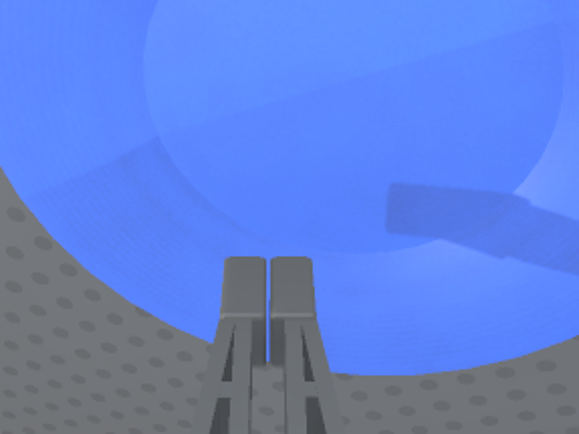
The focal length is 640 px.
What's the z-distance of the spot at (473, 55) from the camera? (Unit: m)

I'd estimate 0.115 m.

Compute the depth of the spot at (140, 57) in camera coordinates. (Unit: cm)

Roughly 12.5 cm from the viewpoint.

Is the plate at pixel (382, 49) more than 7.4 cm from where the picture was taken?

yes

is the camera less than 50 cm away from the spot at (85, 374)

yes

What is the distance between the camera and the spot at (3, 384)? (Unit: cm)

Roughly 22.5 cm from the viewpoint.

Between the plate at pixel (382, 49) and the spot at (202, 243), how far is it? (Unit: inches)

Around 2.5 in, point to point.

